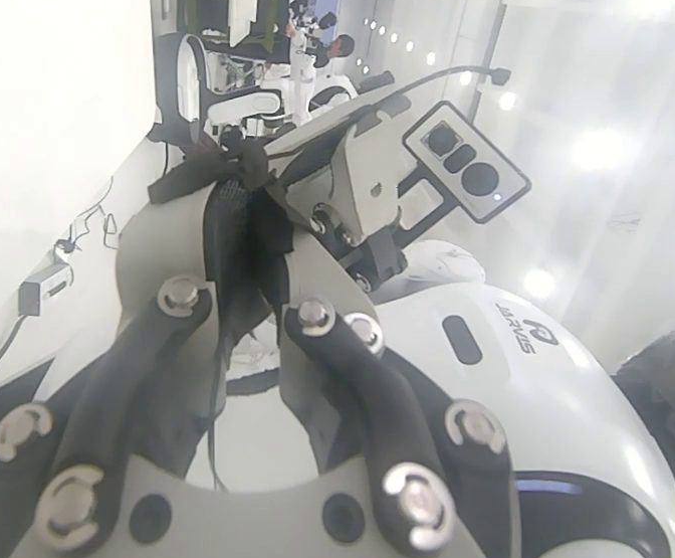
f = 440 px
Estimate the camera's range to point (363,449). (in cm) 8 cm
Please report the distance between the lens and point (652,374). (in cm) 59 cm
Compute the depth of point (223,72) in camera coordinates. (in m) 3.87 m
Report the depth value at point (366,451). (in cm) 8 cm
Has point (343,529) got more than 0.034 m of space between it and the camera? yes
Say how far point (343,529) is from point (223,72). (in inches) 175 in
